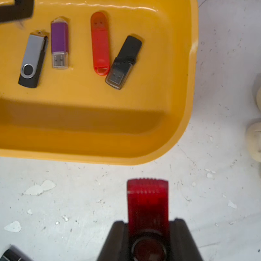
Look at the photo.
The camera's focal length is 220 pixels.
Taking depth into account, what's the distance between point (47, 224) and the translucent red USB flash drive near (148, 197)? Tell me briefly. Approximately 7.9 in.
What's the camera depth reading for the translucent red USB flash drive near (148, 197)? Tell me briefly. The camera is 3.5 in from the translucent red USB flash drive near (148, 197).
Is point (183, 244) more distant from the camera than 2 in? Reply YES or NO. YES
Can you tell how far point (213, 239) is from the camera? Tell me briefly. Depth: 9.0 in.
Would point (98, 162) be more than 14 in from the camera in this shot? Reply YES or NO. NO
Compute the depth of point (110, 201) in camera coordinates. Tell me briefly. That's 9.6 in.
